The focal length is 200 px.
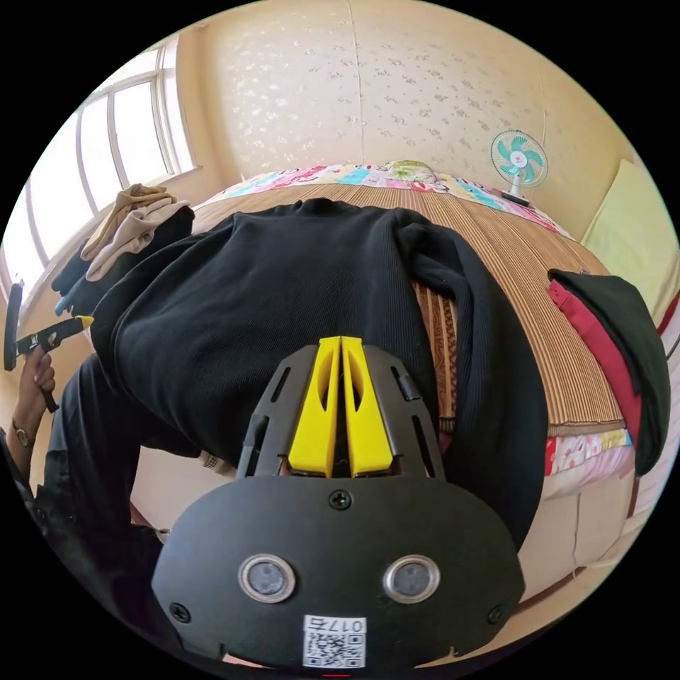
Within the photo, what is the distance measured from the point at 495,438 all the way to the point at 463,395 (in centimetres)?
4.7

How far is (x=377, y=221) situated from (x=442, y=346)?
0.301 metres

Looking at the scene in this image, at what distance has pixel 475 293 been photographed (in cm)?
19.3

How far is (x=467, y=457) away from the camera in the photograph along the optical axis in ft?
0.390

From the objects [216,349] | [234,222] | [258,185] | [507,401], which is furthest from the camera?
[258,185]

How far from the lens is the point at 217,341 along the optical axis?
0.722ft

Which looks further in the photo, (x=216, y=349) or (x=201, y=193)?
(x=201, y=193)

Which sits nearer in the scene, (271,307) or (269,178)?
(271,307)

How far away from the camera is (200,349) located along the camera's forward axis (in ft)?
0.692

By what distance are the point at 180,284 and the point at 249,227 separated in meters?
0.204

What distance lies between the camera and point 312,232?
36.4cm

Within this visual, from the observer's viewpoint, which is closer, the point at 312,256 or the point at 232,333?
the point at 232,333

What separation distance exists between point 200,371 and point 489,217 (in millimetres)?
966

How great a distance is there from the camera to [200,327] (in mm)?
235

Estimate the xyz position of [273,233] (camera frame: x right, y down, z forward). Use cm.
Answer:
(-14.5, -24.5, 37.8)

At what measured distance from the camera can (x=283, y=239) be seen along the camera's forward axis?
1.176ft

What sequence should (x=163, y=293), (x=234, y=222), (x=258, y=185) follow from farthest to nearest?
(x=258, y=185)
(x=234, y=222)
(x=163, y=293)

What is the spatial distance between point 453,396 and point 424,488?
152 millimetres

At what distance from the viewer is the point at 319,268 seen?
290mm

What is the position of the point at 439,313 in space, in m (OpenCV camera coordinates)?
(0.129, -0.043, 0.237)

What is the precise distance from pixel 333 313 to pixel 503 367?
191mm

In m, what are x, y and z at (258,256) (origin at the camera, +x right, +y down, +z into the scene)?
(-0.149, -0.165, 0.328)

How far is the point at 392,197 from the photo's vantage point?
61.6 cm
